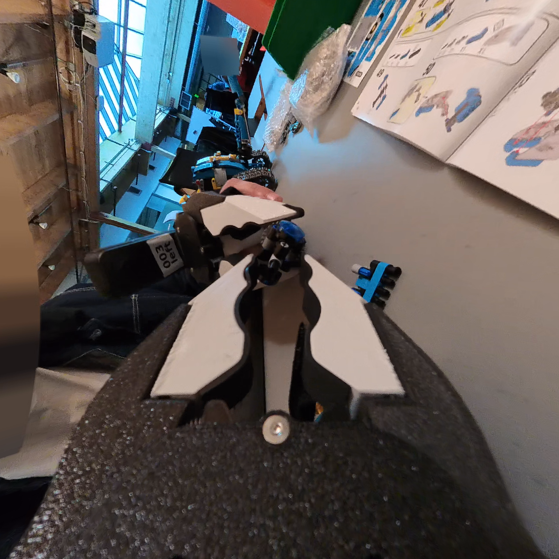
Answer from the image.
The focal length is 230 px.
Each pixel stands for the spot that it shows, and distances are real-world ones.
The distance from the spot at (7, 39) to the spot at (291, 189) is 507.3 cm.
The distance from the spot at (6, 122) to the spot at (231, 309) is 522.1 cm.
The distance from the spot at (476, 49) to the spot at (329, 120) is 22.8 cm.
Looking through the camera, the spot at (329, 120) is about 33.7 cm away.
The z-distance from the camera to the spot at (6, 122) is 315.6 cm.
